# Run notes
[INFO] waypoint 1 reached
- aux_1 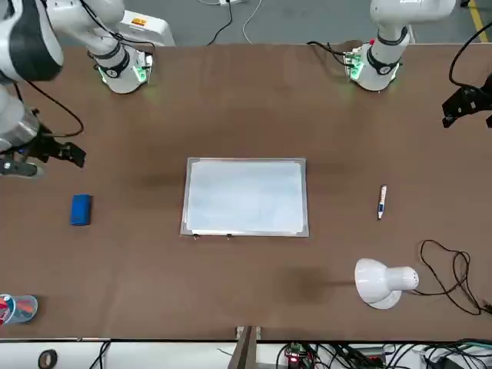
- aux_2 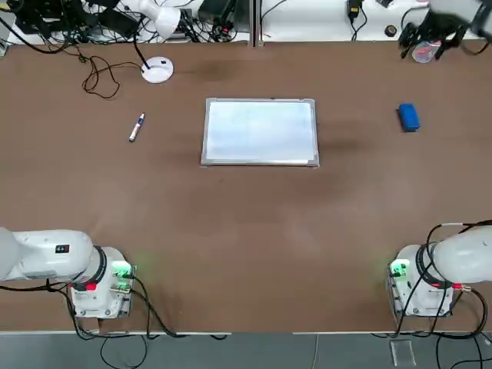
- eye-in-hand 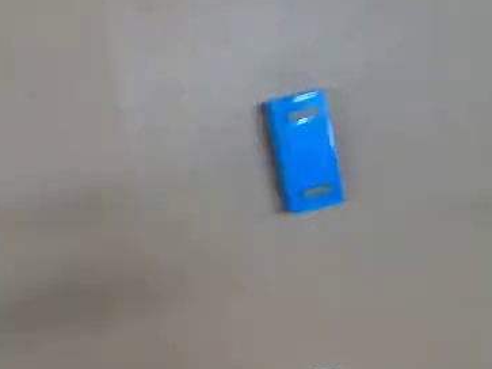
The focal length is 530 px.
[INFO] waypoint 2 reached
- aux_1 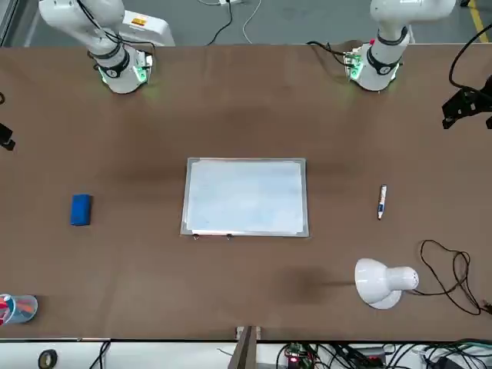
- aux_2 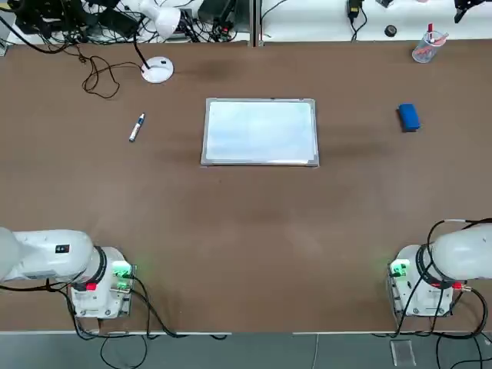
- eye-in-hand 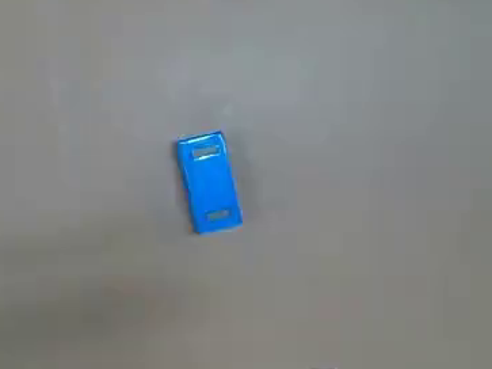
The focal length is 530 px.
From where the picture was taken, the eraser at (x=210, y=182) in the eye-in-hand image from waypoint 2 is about 586 mm away.
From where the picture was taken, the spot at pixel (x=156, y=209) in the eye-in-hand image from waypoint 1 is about 505 mm away.
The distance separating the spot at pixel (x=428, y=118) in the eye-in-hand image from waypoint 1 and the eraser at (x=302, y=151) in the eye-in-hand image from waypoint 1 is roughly 141 mm.
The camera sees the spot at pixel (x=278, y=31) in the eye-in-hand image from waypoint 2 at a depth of 616 mm.
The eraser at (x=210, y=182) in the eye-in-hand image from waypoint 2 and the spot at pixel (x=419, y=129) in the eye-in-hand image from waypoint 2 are 262 mm apart.
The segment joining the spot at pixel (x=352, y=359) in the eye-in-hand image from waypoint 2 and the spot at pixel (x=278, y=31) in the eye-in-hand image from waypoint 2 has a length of 407 mm.
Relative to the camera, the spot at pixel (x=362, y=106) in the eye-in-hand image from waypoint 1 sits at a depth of 526 mm.
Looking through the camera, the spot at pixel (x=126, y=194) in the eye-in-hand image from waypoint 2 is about 601 mm away.
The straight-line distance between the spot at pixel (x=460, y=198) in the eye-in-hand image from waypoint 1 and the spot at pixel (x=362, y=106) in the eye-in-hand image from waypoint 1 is 140 mm.
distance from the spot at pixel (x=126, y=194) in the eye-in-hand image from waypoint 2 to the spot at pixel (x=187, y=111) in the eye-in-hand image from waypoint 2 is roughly 119 mm
